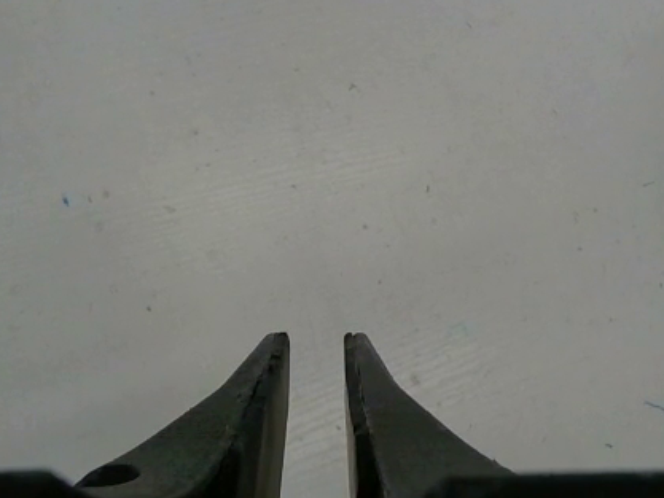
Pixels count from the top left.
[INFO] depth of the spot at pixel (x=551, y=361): 0.365 m
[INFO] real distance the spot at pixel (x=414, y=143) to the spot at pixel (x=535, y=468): 0.200 m
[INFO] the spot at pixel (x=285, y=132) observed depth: 0.327 m
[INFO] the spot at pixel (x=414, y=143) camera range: 0.348 m
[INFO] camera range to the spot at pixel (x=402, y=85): 0.348 m
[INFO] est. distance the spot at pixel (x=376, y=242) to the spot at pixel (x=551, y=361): 0.130 m
